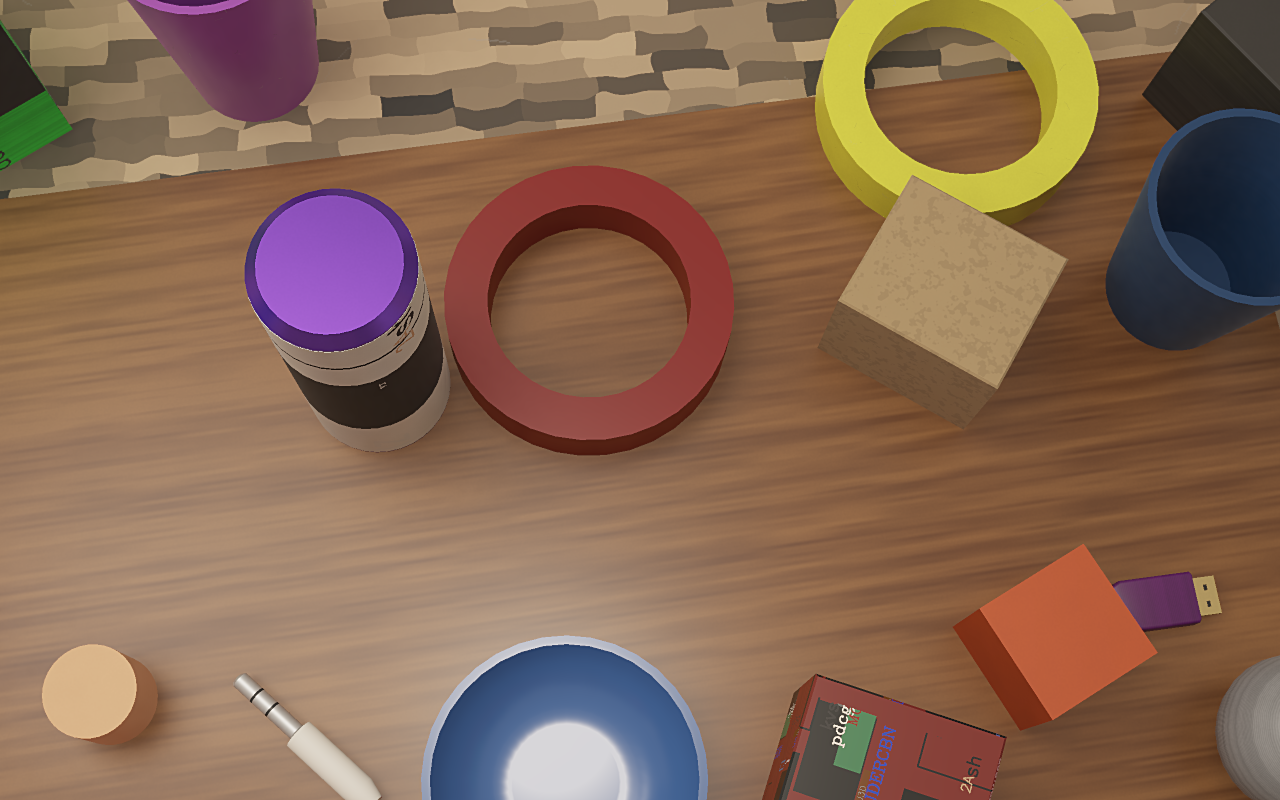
**Question:** How wide does the hand have to open to take the cube near (1054, 639)?
**Answer:** The cube near (1054, 639) has a width of 57 millimeters.

**Question:** How wide does the hand have to open to take the cap?
**Answer:** The cap has a width of 39 millimeters.

